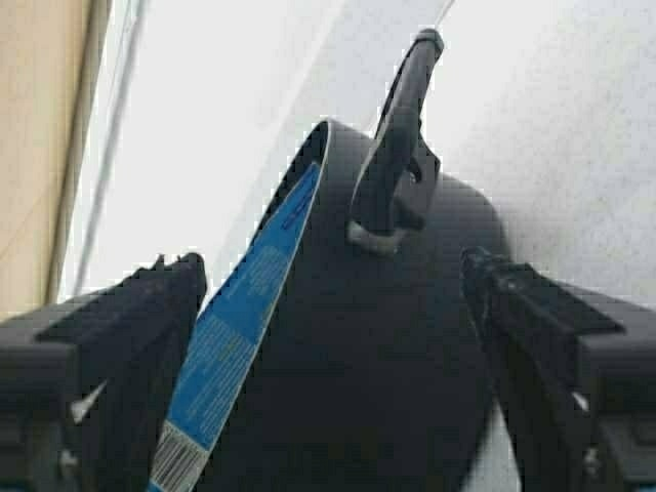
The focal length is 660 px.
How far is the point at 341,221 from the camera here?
26.3 centimetres

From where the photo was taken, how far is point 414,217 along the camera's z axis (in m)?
0.26
